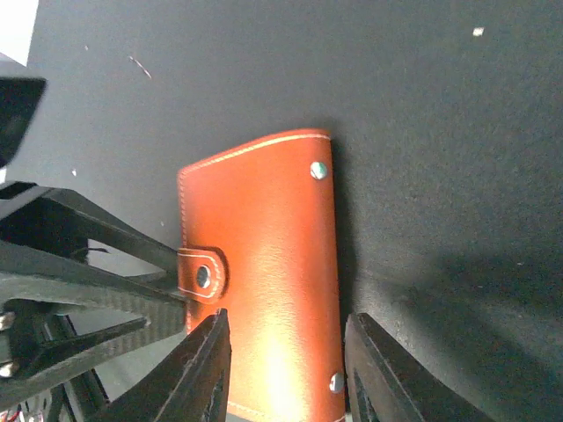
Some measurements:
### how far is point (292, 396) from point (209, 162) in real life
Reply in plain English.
roughly 10 centimetres

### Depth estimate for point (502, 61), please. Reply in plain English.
About 10 centimetres from the camera.

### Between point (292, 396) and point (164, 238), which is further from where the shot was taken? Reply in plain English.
It's point (164, 238).

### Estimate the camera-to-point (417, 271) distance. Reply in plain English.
Point (417, 271) sits about 11 centimetres away.

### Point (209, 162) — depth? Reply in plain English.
15 centimetres, roughly.

